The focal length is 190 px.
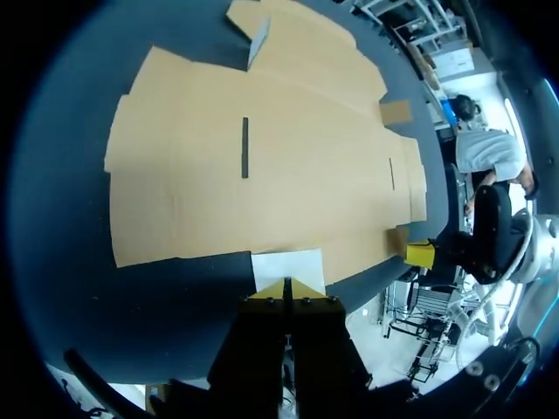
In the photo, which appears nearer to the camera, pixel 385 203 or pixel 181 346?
pixel 181 346

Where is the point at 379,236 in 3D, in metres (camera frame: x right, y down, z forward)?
(0.107, 0.024, 0.195)

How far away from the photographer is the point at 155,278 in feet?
0.279

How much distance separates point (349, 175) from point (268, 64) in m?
0.134

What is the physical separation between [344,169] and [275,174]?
0.244 feet

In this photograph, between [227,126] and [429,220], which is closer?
[227,126]

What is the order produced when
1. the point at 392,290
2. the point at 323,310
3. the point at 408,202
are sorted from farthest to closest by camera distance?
the point at 392,290 > the point at 408,202 > the point at 323,310

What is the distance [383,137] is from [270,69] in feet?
0.571

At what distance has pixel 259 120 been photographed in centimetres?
12.3

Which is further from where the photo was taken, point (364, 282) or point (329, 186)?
point (364, 282)

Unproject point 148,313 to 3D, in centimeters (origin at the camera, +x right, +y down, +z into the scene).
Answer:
(-8.9, 6.2, 7.9)

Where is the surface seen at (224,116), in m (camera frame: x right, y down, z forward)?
(-0.044, -0.069, 0.109)

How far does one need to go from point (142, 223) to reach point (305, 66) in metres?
0.203

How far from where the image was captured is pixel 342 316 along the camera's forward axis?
6.7 centimetres

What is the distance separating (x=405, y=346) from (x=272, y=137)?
3765mm

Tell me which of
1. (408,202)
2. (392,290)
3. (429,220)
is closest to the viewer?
(408,202)

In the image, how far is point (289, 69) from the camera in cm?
13.7

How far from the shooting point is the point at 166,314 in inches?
3.36

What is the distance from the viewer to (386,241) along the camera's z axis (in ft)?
0.669

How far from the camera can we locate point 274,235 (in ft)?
0.418

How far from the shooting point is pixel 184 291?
0.308ft

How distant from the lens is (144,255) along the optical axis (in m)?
0.083

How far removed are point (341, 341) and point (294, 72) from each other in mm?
208
